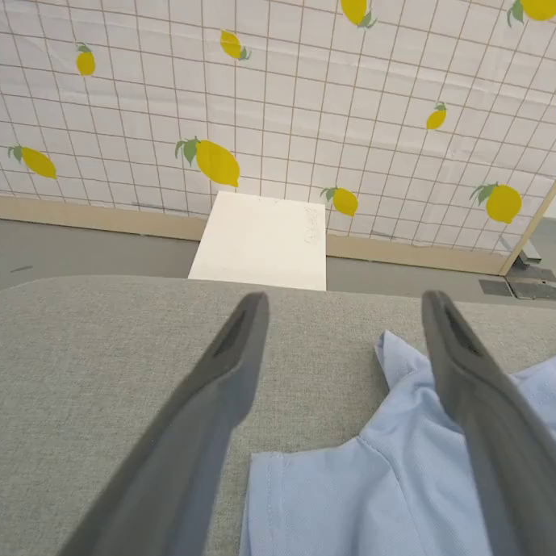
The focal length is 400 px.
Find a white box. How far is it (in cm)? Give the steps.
Position in the image: (261, 241)
Edges: (203, 234), (326, 245)
Apparent size = sqrt((326 - 203)^2 + (245 - 234)^2) = 123 px
Physical size ≈ 20.7 cm
Distance = focal length * physical size / apparent size = 400 * 20.7 / 123 = 67.3 cm
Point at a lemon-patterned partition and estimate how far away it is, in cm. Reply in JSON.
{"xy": [266, 105], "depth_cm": 64.4}
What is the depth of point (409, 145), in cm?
69.5
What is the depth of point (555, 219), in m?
1.019
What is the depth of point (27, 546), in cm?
17.9
